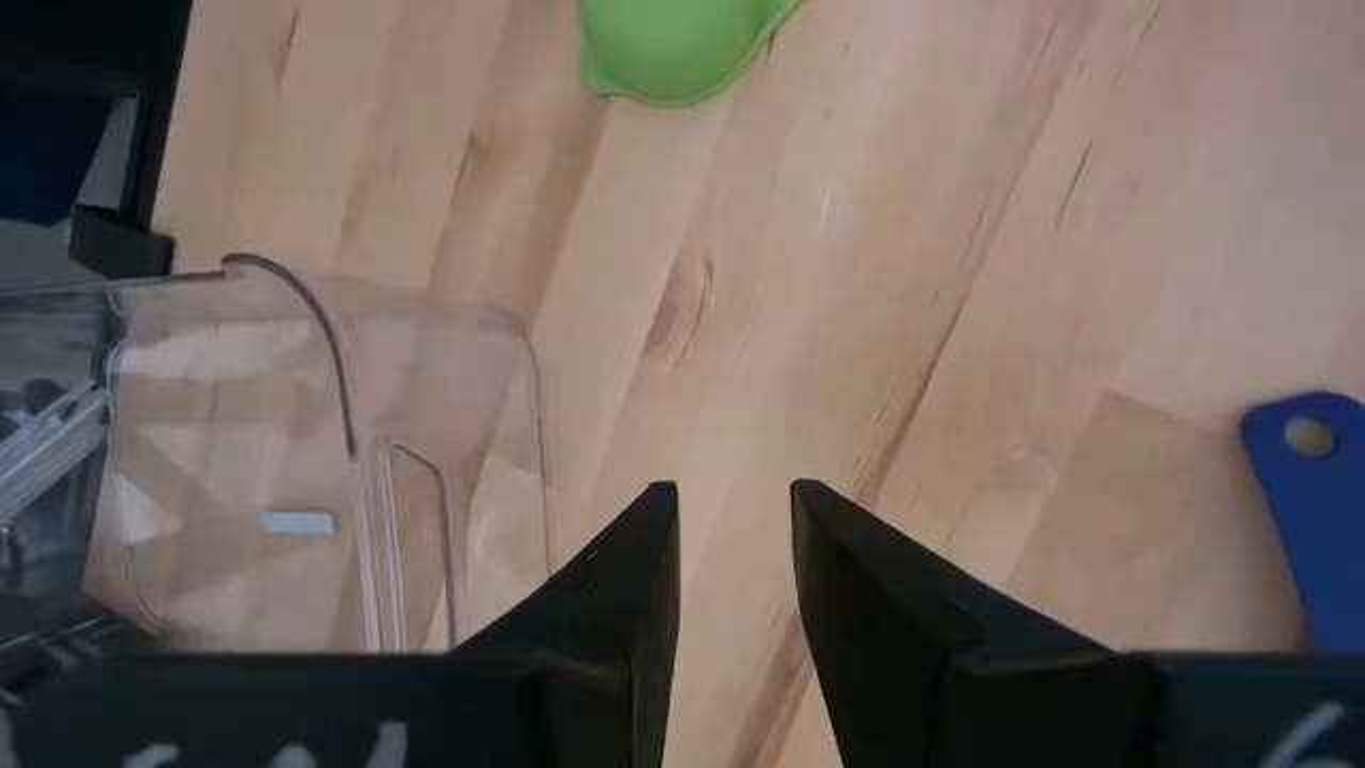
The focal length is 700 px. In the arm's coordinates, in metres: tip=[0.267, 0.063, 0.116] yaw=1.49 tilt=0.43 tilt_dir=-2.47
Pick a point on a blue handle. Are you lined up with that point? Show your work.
Blue handle: at (1306, 508)
Going straight down, the gripper lands at: (822, 424)
Offset right in the image: about 0.128 m
Offset up in the image: about -0.018 m
Image right, in the arm's axes = (cos(yaw), sin(yaw)) = (cos(1.49), sin(1.49)) = (0.081, 0.997)
Image up, in the arm's axes = (-sin(yaw), cos(yaw)) = (-0.997, 0.081)
Move = offset right * image right + offset up * image up = 0.128 * (0.081, 0.997) + (-0.018) * (-0.997, 0.081) = (0.028, 0.126) m
Target = tip + move = (0.267, 0.063) + (0.028, 0.126) = (0.295, 0.189) m
Distance to move = sqrt(0.028^2 + 0.126^2) = 0.129 m
Lined up (within 0.02 m)? 0.129 >= 0.02, so no
